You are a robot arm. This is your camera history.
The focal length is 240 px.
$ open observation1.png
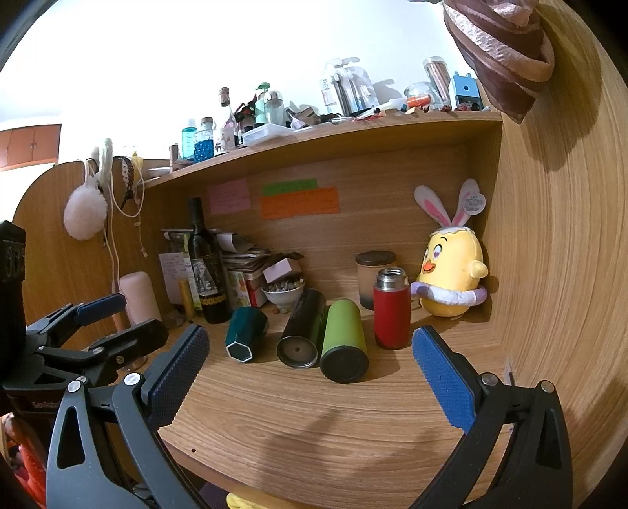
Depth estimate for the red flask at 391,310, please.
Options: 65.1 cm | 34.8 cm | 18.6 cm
34.8 cm
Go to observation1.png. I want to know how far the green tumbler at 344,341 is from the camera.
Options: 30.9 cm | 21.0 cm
30.9 cm
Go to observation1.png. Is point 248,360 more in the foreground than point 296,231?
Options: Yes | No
Yes
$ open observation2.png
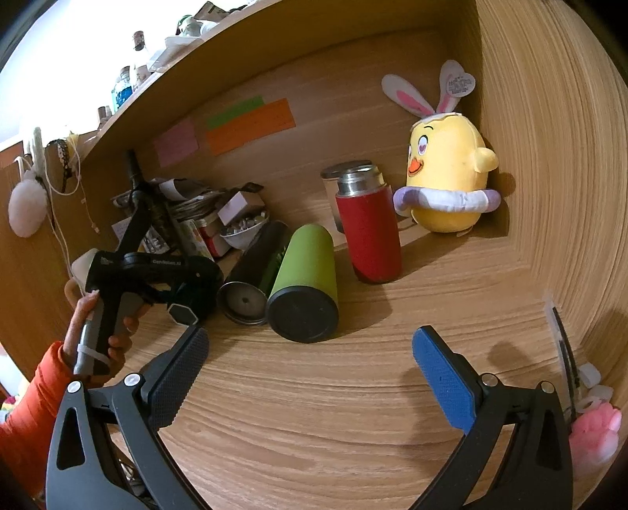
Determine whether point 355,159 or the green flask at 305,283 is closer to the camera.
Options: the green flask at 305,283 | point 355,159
the green flask at 305,283
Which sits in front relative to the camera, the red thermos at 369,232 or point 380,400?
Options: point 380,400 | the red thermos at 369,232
point 380,400
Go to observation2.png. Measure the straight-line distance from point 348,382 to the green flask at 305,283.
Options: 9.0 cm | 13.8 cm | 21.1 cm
9.0 cm
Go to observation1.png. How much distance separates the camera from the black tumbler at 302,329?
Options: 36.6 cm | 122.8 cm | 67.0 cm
36.6 cm
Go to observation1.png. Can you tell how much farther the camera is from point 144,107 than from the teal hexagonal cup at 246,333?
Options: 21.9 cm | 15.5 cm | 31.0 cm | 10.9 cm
31.0 cm
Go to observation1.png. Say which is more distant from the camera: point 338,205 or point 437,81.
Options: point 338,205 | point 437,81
point 338,205
